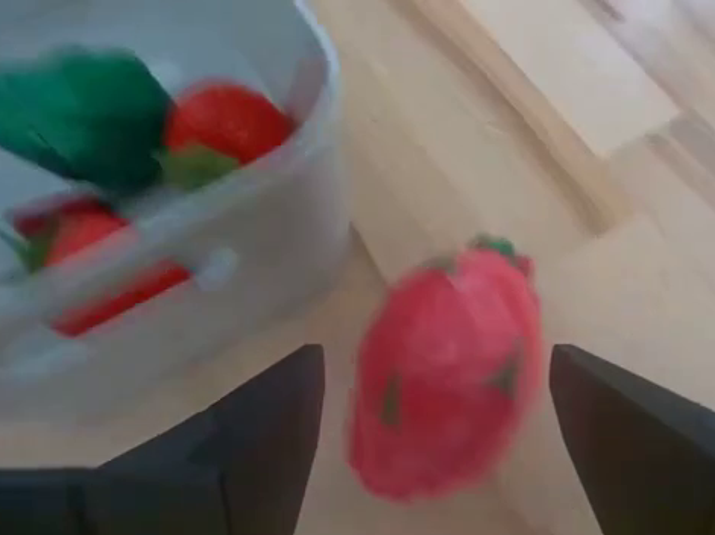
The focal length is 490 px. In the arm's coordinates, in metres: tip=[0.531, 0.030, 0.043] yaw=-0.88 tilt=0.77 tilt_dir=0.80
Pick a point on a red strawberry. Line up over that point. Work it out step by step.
Red strawberry: at (445, 382)
Where the gripper would land: (447, 359)
Offset right in the image ≈ 0.000 m
Offset up in the image ≈ -0.005 m
Image right, in the arm's axes = (cos(yaw), sin(yaw)) = (cos(-0.88), sin(-0.88)) = (0.637, -0.771)
Image up, in the arm's axes = (-sin(yaw), cos(yaw)) = (0.771, 0.637)
Move = offset right * image right + offset up * image up = 0.000 * (0.637, -0.771) + (-0.005) * (0.771, 0.637) = (-0.004, -0.003) m
Target = tip + move = (0.531, 0.030) + (-0.004, -0.003) = (0.527, 0.027) m
Distance to move = sqrt((-0.004)^2 + (-0.003)^2) = 0.005 m
Already lined up (within 0.02 m)? 0.005 < 0.02, so yes
